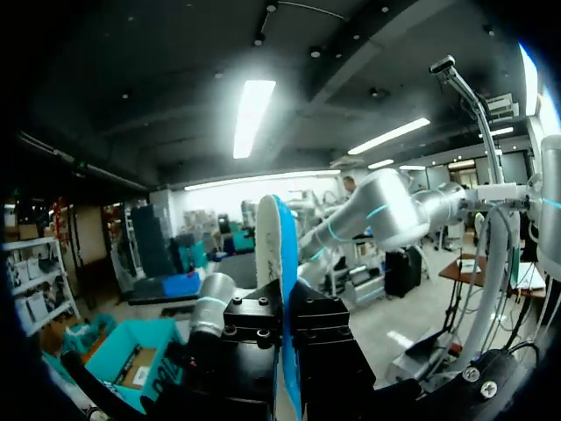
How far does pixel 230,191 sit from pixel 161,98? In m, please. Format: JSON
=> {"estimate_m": 3.3}
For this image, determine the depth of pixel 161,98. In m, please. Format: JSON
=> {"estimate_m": 1.8}
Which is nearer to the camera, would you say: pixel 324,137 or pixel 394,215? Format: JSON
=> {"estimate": "pixel 394,215"}
